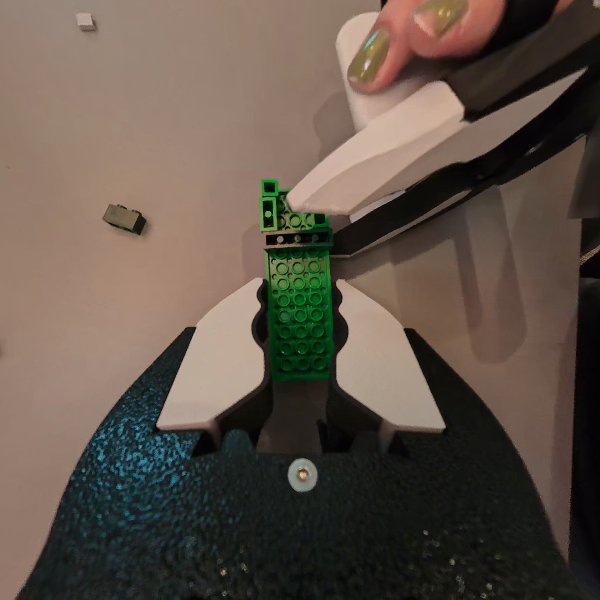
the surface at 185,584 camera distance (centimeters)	3.7
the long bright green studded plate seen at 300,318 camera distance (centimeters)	12.4
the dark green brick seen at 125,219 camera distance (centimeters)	13.3
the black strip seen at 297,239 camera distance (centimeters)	11.9
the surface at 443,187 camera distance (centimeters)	12.6
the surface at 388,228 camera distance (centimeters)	13.6
